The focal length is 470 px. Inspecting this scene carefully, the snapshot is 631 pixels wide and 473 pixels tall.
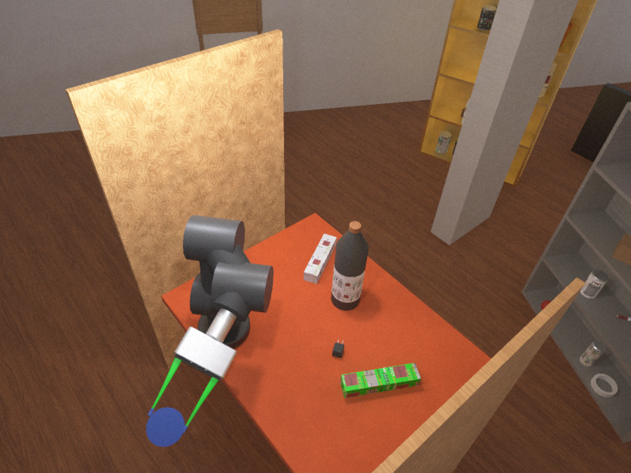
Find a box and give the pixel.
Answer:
[379,380]

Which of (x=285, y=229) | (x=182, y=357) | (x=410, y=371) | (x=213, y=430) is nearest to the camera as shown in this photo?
(x=182, y=357)

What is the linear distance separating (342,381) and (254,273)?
0.386 m

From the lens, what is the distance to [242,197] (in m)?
1.695

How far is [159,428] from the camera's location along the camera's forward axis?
86.7 cm

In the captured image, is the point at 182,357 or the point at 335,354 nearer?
the point at 182,357

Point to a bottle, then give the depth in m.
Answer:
(349, 268), 1.261 m

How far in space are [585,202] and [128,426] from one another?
6.743 ft

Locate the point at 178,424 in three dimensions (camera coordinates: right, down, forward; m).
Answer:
(-0.256, 0.352, 0.878)

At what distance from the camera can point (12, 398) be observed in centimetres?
189.0

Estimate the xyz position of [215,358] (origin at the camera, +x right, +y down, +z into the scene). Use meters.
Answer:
(-0.211, 0.258, 0.992)

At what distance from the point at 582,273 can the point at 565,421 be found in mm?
648

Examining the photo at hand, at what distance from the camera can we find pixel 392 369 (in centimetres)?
122.4

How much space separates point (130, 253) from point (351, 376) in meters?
0.805

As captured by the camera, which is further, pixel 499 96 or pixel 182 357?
pixel 499 96

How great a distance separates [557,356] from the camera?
2.120 m

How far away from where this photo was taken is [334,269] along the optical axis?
131.2 cm

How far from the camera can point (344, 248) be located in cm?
123.2

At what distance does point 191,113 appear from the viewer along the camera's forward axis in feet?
4.434
